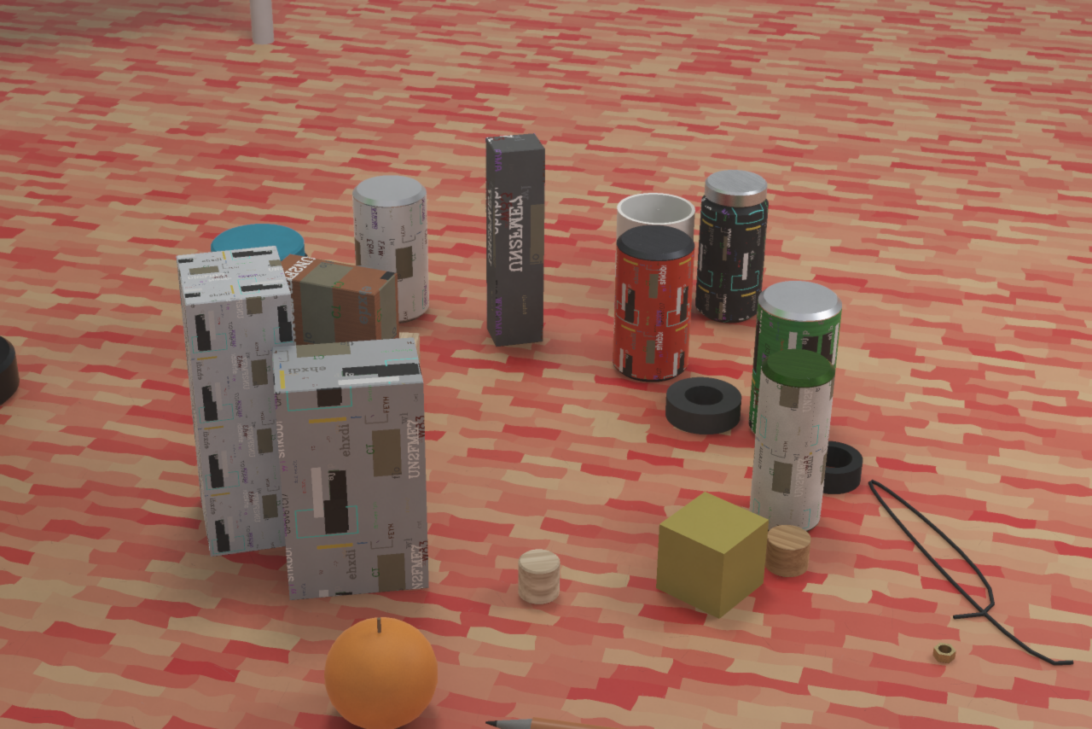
The distance separating the can @ x=792, y=438 and the cylinder @ x=787, y=551 is roughly 0.08 m.
Between the cube @ x=711, y=554 and point x=193, y=49, the nearer to the camera turns out to be the cube @ x=711, y=554.
Point x=77, y=405 is more remote from the camera than the cylinder @ x=787, y=551 by 0.21 m.
By my estimate, the can @ x=792, y=438 is 1.24 m from the camera.
Of the two, point x=612, y=259 and point x=136, y=651, the farther is point x=612, y=259.
Point x=759, y=481 lies at roughly 1.28 m from the camera.
Between the cube @ x=711, y=554 and point x=715, y=249, the distance is 0.44 m.
The distance from the camera to point x=843, y=369 is 1.52 m.
